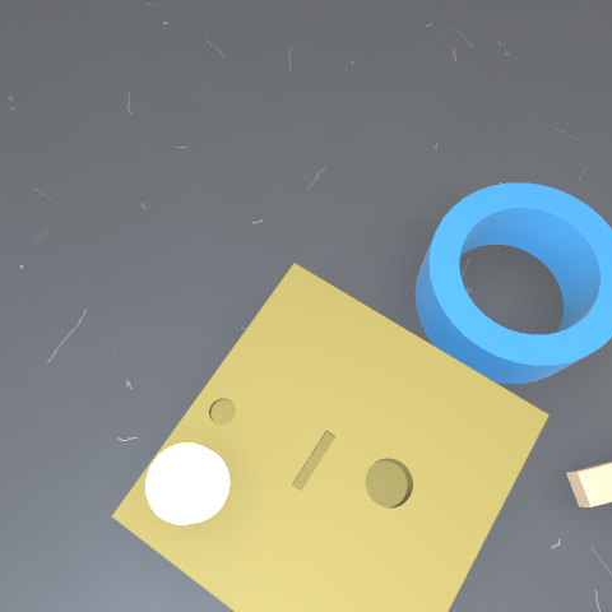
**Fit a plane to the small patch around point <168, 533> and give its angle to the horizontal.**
~0°

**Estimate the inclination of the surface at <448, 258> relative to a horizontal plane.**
~0°

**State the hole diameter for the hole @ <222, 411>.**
~0.013m

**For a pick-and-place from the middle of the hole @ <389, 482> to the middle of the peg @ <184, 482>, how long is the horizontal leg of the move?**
~0.090m

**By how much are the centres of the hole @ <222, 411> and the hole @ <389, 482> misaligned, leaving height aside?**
~0.085m

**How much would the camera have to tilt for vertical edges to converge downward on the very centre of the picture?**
~20°

